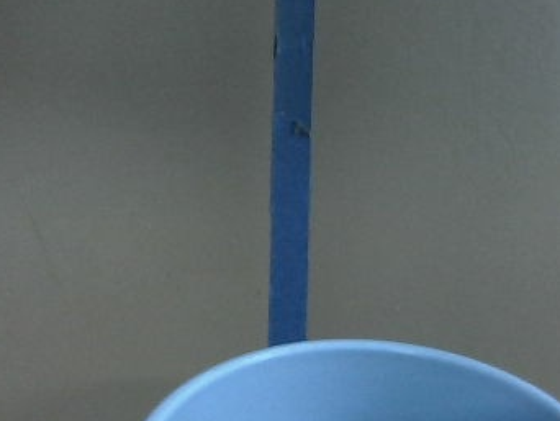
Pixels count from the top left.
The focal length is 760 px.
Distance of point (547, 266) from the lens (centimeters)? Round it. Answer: 21 cm.
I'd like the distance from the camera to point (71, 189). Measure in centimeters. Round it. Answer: 19 cm.
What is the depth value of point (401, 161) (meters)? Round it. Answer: 0.20 m.
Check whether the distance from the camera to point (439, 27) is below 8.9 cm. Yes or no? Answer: No.
